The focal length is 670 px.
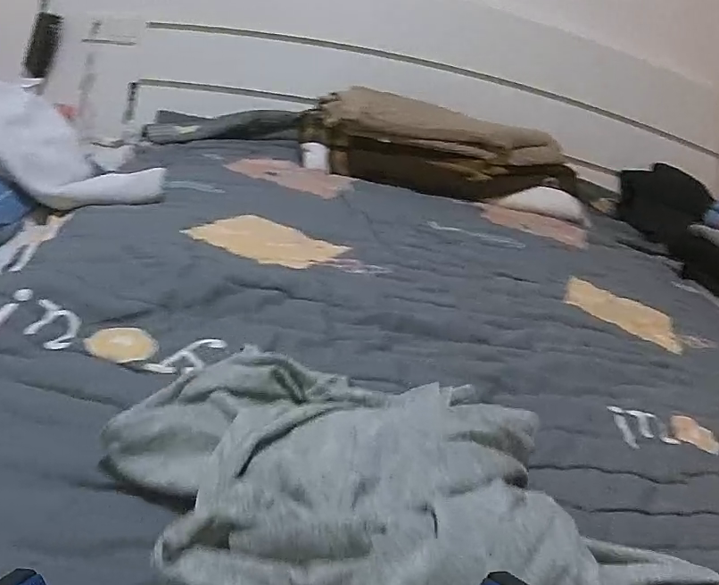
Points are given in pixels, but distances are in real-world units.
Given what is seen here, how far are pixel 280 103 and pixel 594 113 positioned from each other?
901 millimetres

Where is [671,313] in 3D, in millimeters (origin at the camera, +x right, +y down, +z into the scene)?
(543, 15, 1070)

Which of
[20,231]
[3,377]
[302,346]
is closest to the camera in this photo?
[3,377]

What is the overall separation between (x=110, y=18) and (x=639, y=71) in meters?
1.531

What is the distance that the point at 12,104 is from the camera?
974 millimetres

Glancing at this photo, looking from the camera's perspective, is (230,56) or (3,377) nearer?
(3,377)

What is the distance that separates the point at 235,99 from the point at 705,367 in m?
1.364

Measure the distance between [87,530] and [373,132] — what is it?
1271 millimetres

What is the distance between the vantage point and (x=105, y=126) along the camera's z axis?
5.921 ft

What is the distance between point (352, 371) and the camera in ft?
1.836

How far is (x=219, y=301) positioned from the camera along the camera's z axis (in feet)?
2.104

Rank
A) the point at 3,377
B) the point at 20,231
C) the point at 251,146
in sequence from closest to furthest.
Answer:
the point at 3,377
the point at 20,231
the point at 251,146

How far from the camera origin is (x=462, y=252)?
1.061m

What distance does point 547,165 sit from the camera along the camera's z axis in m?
1.652

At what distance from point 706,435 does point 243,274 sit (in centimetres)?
52.0

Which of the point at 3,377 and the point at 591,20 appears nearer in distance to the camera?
the point at 3,377

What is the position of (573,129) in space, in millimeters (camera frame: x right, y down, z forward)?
(628, -488, 1849)

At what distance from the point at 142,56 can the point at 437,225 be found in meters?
1.055

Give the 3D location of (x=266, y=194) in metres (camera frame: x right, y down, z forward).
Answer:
(-0.163, -0.179, 1.186)

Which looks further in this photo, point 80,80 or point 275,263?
point 80,80

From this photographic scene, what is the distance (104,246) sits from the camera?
2.461 ft

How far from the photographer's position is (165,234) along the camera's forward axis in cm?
84.6

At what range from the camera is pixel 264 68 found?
5.703 ft
